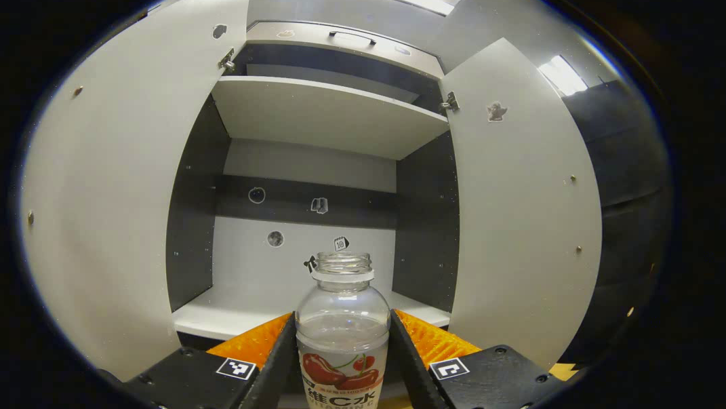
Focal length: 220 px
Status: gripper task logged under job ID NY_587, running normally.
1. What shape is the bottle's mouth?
Round, with a threaded neck
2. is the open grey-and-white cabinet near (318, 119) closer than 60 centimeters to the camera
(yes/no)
Yes.
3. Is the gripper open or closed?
The gripper's jaws are partly open, with a bottle between them.
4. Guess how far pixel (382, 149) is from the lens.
55.3 centimeters.
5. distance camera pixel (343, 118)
41.1 centimeters.
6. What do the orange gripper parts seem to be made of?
They look like a flexible, rubbery plastic.
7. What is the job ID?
The job ID is NY_587.
